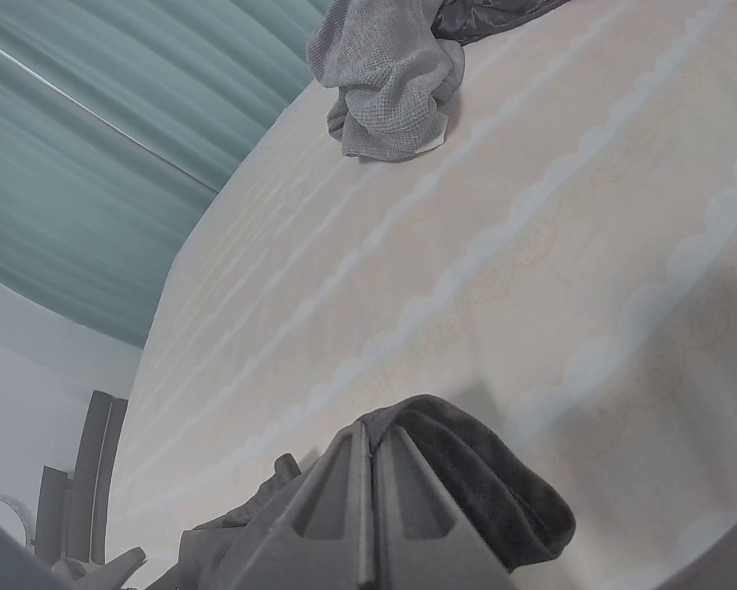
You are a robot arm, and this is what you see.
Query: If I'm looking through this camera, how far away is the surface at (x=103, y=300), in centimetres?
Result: Roughly 163.3 cm.
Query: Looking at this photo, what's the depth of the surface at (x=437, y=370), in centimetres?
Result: It's about 13.4 cm away.
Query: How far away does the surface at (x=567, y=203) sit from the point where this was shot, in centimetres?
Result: Its depth is about 11.9 cm.
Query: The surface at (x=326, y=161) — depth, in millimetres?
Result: Close to 345 mm.
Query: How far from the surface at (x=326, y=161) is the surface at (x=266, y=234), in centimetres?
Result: I'd say 13.0 cm.
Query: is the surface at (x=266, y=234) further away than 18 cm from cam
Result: Yes
